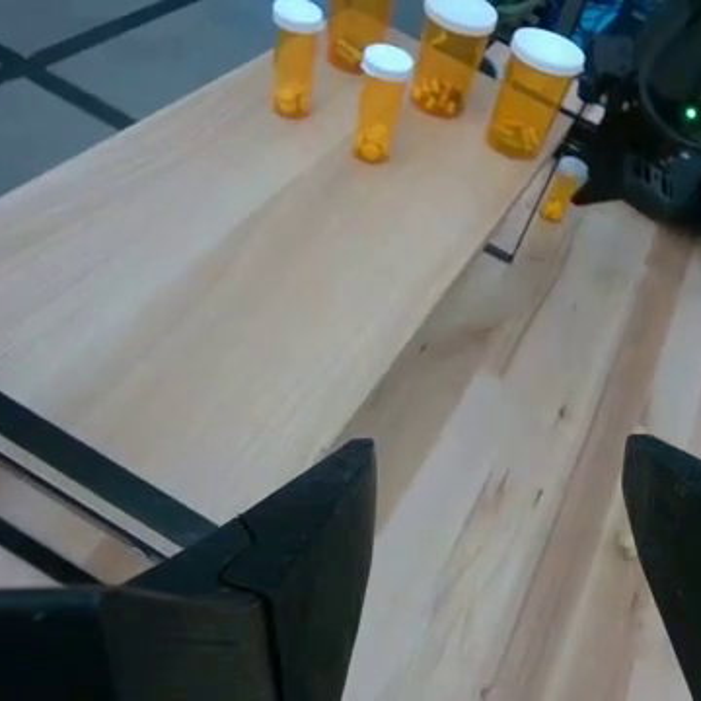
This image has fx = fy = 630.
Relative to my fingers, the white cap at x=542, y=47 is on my right.
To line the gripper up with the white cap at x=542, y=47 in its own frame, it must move 101 mm up.
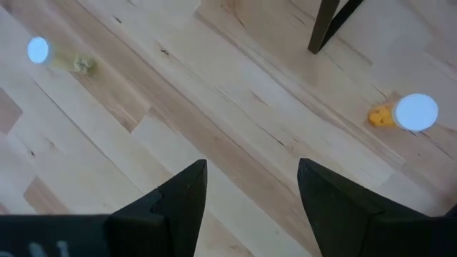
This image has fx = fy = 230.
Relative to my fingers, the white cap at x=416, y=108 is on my right.
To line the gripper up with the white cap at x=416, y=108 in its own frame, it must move 13 mm up.
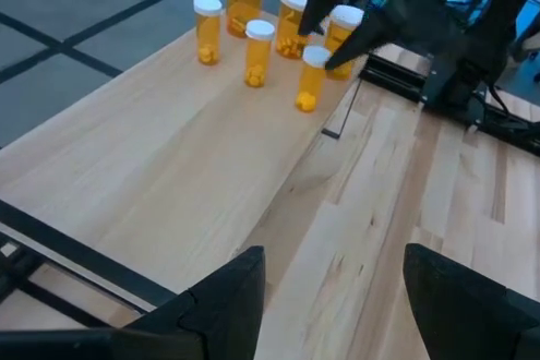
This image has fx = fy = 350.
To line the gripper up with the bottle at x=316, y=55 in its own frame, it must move 70 mm up.
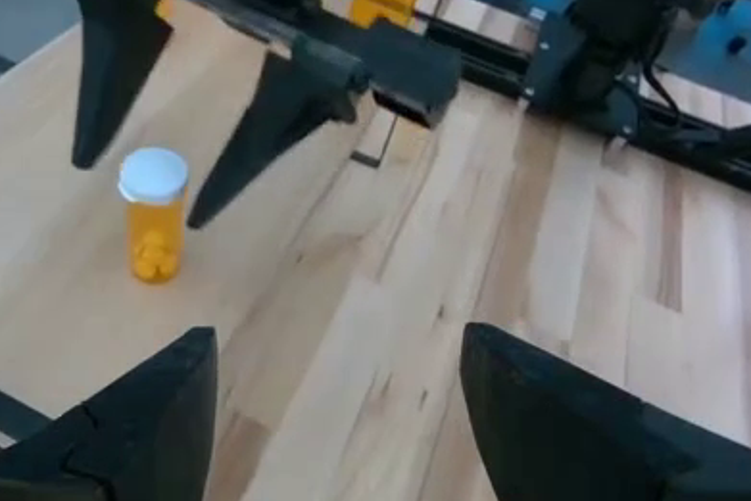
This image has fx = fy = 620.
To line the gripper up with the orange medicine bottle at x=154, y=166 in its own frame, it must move 2 mm up.
